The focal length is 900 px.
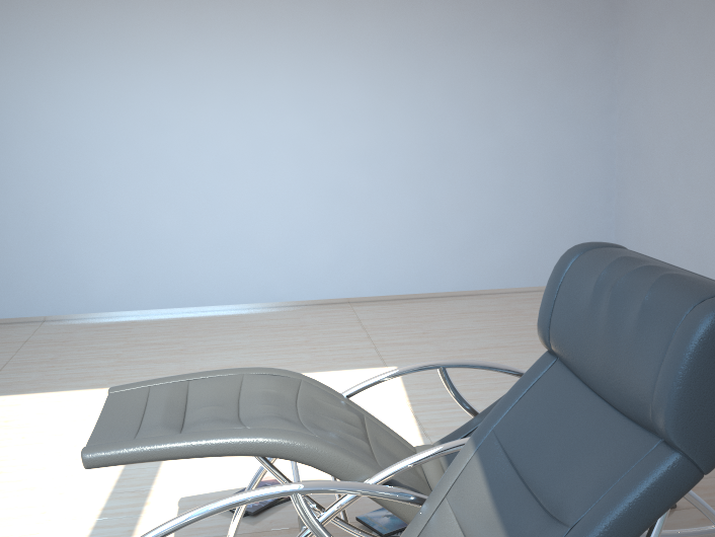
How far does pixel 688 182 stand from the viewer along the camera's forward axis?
628 cm

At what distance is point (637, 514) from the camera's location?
158 cm

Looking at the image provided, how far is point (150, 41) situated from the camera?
22.5ft

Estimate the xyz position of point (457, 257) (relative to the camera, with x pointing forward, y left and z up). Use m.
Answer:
(7.47, -0.83, 0.09)

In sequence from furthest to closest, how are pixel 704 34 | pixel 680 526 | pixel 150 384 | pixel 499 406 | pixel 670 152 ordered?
pixel 670 152, pixel 704 34, pixel 680 526, pixel 150 384, pixel 499 406

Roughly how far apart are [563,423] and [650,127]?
536 cm

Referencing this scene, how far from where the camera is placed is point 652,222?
22.5ft

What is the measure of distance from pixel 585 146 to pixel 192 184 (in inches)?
127

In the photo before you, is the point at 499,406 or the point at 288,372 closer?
the point at 499,406

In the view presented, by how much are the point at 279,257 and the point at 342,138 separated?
1084 millimetres

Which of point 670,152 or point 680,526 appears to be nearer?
point 680,526

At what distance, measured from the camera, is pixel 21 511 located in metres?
3.73

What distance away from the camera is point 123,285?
7.14 m

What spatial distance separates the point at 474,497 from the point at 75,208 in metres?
5.56

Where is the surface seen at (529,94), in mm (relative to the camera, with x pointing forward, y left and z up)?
(7305, -1406, 1422)

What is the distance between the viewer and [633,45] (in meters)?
7.05

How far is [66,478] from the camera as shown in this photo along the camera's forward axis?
4.04 meters

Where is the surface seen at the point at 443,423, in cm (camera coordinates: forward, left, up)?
(454, -44, -79)

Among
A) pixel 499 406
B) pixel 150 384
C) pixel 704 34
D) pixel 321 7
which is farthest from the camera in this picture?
pixel 321 7

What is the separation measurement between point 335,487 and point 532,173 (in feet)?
18.2

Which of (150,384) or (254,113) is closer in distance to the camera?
(150,384)

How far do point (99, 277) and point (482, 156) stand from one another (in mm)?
3195

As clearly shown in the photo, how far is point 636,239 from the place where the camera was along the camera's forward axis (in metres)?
7.18
